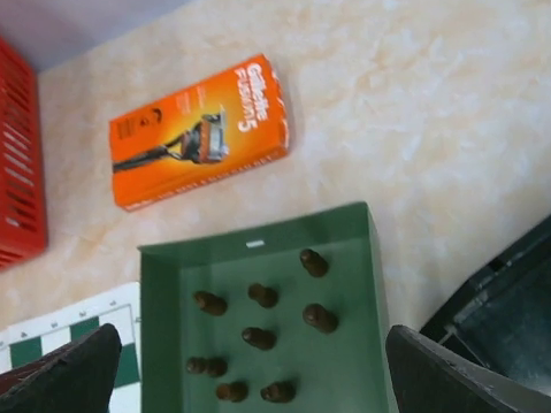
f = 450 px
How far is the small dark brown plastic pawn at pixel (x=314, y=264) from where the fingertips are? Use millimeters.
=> 200 millimeters
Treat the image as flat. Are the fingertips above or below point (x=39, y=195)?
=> below
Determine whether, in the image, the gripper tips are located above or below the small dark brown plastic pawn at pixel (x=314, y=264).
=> below
